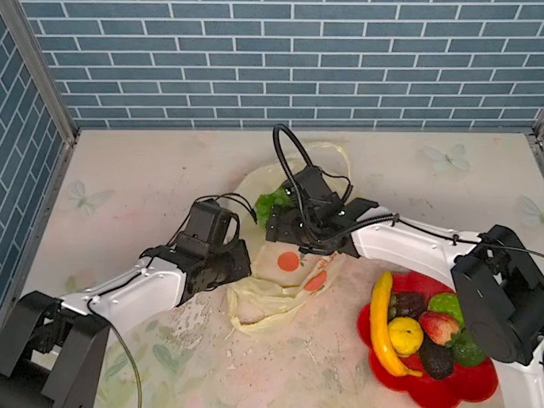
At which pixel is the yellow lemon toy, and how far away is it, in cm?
(406, 335), 84.4 cm
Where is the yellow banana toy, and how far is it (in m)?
(380, 300), 0.872 m
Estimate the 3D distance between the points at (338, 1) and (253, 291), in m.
0.591
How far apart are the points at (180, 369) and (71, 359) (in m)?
0.450
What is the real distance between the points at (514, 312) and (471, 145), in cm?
74.8
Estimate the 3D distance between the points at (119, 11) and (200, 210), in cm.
52.7
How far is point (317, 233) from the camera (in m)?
0.739
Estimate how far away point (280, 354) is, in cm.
88.2
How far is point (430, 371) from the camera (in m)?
0.833
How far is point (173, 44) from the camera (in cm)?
107.9
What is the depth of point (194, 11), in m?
1.019
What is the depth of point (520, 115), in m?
1.247
